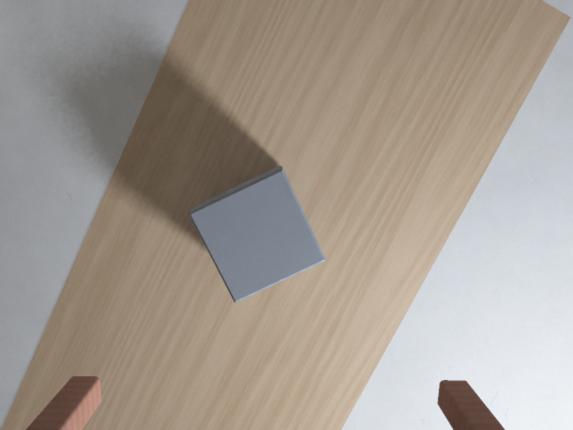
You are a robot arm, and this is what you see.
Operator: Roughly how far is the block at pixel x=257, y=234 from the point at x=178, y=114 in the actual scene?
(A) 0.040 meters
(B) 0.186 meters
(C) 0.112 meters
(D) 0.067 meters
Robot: C
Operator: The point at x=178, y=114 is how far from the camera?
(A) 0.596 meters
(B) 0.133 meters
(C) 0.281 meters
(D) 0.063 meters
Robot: C
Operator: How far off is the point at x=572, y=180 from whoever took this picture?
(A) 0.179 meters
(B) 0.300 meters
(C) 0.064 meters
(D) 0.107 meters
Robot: B
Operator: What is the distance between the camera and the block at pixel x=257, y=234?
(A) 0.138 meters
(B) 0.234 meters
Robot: B
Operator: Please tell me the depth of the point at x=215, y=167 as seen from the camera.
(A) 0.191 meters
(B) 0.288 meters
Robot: B
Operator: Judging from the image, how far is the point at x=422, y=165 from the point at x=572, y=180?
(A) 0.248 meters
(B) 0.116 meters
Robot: B
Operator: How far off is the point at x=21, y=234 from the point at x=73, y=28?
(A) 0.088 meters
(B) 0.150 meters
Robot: B
